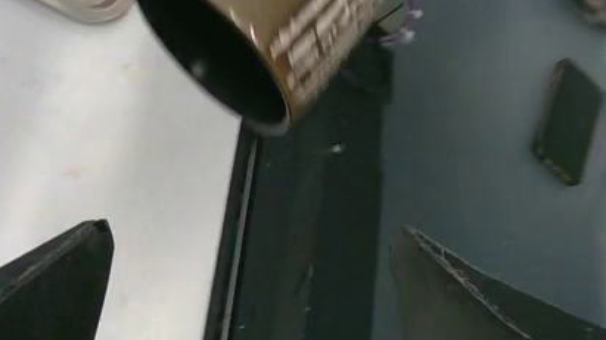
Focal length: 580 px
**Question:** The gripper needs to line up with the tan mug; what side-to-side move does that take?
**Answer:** Right by 0.003 metres

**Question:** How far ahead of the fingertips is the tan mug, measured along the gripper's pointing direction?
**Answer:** 0.048 metres

